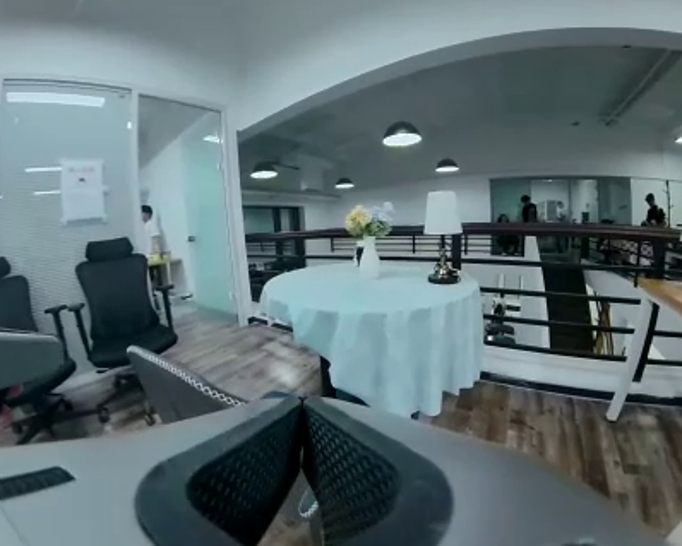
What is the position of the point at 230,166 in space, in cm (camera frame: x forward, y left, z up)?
(238.4, 111.5, 109.9)

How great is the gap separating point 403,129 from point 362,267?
2.687m

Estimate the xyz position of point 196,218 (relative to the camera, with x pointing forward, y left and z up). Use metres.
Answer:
(2.768, 1.723, 0.662)

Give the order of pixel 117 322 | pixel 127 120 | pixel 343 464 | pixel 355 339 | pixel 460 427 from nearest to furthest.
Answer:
pixel 343 464 → pixel 355 339 → pixel 460 427 → pixel 117 322 → pixel 127 120

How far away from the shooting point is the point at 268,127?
7.921ft

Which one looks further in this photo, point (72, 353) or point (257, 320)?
point (257, 320)

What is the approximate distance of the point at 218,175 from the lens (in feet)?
7.906

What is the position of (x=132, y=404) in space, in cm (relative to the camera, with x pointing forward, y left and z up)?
(124.0, 130.2, -86.6)

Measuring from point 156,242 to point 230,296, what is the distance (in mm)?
1969

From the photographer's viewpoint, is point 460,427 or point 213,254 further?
point 213,254

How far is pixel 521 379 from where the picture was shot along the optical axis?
1423 mm

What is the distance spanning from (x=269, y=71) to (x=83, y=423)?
10.612 ft

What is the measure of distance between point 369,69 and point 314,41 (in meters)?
0.685

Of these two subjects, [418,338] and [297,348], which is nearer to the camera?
[418,338]

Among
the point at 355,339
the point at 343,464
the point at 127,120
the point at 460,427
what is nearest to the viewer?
the point at 343,464

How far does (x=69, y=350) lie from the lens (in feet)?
4.067

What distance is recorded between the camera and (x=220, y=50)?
2.058 m

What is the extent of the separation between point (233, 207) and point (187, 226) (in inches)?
38.12

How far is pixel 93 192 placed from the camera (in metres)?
1.358

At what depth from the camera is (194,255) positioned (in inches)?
115.70

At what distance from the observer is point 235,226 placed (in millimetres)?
2509

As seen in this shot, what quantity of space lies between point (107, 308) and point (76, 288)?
1.140ft

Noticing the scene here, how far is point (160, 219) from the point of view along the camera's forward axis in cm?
336.3
